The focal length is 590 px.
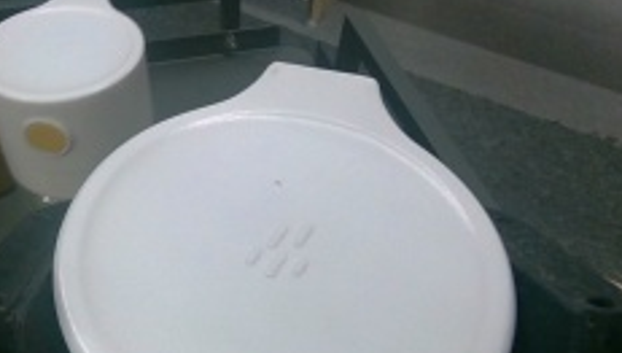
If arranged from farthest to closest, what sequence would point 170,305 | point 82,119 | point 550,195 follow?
point 550,195
point 82,119
point 170,305

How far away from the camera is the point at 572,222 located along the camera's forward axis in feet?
4.861

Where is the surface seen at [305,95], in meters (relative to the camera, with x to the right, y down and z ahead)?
(-0.002, -0.016, 0.119)

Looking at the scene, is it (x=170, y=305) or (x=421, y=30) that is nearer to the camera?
(x=170, y=305)

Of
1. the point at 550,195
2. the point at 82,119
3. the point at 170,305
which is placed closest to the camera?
the point at 170,305

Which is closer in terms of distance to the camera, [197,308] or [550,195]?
[197,308]

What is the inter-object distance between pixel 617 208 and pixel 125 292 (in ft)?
5.358

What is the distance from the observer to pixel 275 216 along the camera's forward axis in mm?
86

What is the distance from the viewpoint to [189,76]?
440mm

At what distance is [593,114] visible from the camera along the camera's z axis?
175.2cm

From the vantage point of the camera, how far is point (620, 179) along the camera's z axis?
1.593 m

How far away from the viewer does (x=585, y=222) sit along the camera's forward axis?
4.875 ft

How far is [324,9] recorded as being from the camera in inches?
74.75

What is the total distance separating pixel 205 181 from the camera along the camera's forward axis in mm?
88

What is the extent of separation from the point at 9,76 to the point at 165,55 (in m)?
0.232

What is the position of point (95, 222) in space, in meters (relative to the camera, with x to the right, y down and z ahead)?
(-0.031, 0.006, 0.080)

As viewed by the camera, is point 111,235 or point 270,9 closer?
point 111,235

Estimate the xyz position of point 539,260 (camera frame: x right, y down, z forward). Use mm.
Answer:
(33, 12, 92)

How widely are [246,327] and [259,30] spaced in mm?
412

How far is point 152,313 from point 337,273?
0.084 ft

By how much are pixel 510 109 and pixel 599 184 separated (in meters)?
0.306

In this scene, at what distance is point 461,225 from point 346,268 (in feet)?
0.064

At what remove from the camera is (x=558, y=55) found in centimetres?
192.0
